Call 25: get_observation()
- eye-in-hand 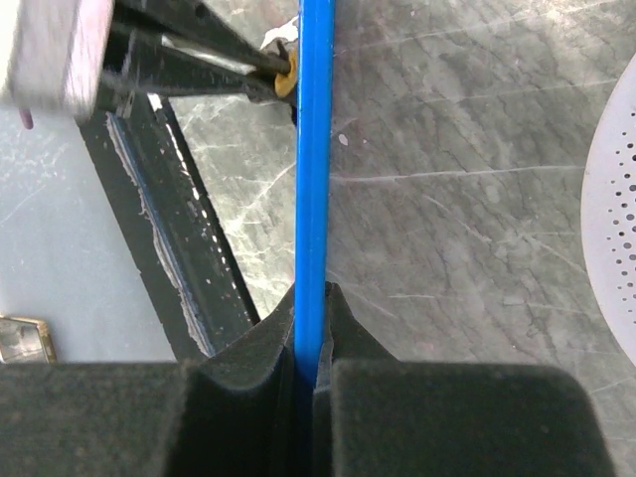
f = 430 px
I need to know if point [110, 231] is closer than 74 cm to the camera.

yes

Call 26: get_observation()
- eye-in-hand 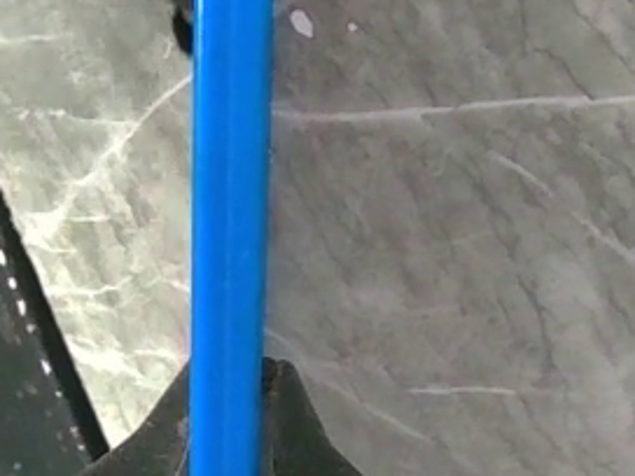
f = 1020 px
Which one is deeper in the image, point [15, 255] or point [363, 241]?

I'd go with point [15, 255].

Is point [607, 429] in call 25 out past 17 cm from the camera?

yes

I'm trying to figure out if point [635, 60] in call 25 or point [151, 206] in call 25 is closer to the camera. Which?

Point [635, 60] in call 25, it seems.

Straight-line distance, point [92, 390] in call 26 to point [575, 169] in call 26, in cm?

Roughly 18.4 cm.

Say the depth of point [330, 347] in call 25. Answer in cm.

It's roughly 8.8 cm from the lens.

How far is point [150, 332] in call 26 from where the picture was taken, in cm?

Looks like 32.8 cm.

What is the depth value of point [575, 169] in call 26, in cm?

The depth is 25.0 cm.

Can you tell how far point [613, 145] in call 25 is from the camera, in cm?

The depth is 14.4 cm.

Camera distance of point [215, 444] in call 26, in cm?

That's 8.8 cm.

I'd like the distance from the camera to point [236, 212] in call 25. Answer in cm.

About 34.3 cm.

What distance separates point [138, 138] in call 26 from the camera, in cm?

31.4 cm.

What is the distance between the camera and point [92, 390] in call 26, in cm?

It's roughly 34.6 cm from the lens.

